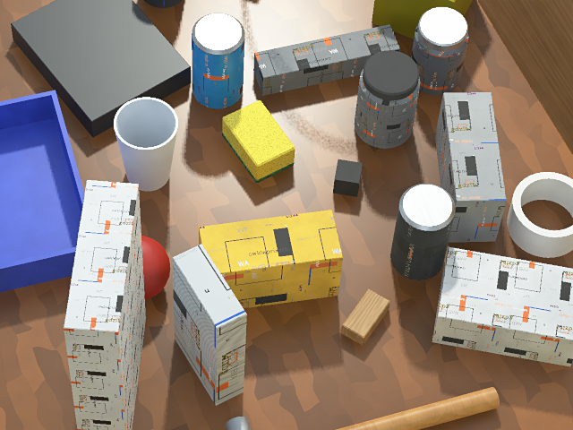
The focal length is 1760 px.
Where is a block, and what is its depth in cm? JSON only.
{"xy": [365, 317], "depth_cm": 209.0}
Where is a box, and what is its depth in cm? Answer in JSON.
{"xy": [209, 324], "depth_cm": 191.1}
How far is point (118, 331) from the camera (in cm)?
176.0
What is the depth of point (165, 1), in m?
2.339
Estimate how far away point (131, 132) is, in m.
2.176
